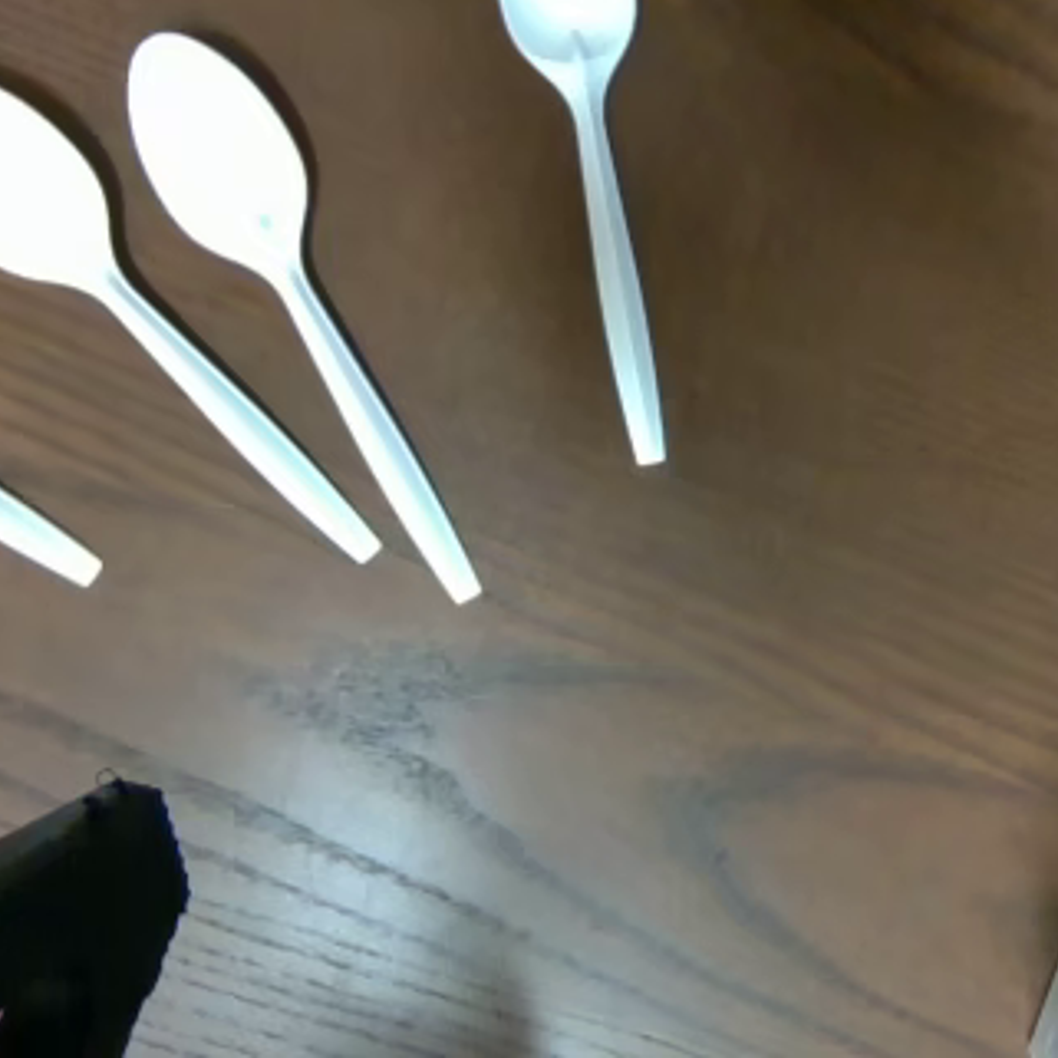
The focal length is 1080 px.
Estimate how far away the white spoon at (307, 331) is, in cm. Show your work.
True size ≈ 14.8 cm
Edges: (158, 33), (409, 534)
Size in pixels = √((409 - 158)² + (534 - 33)²) = 560 px
Distance from the camera = focal length · true size / size in pixels = 1080 · 14.8 / 560 = 28.5 cm
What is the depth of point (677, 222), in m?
0.304
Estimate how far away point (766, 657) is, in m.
0.305
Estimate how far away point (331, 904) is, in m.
0.293
